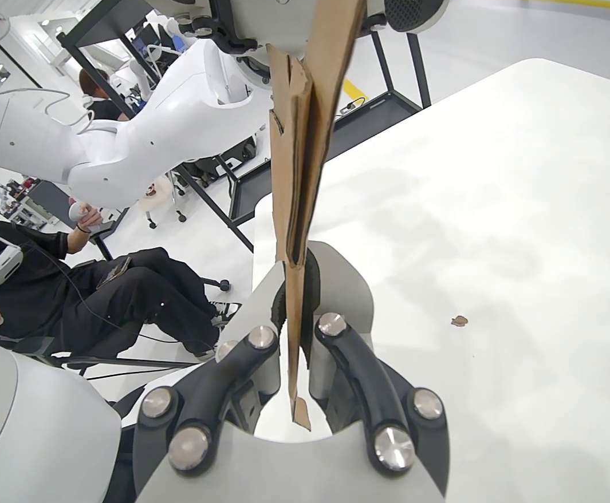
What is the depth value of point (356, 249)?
38.6 centimetres

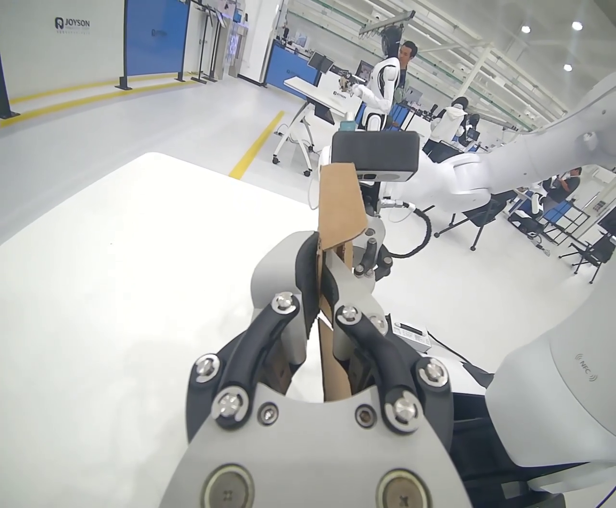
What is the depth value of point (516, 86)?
472.3 centimetres

